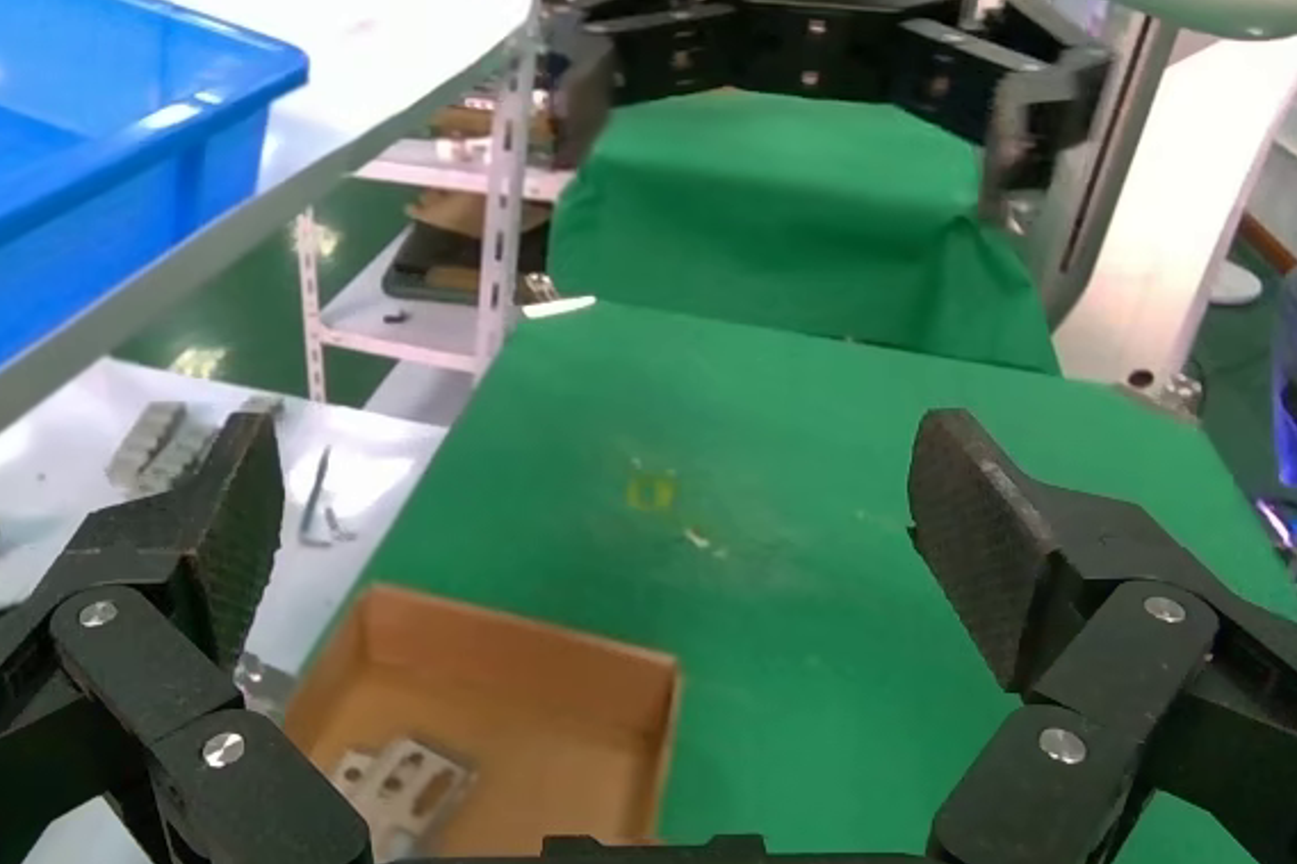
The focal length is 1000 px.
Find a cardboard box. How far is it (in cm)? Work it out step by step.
Pixel: (539, 701)
Endpoints: (296, 692), (661, 782)
Span in the image = √((661 − 296)² + (782 − 692)²) = 376 px
True span ≈ 19.4 cm
Depth = focal length × true span ÷ span in the image = 1000 × 19.4 ÷ 376 = 51.6 cm
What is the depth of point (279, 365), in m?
2.237
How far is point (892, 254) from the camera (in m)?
1.389
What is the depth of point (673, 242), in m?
1.446
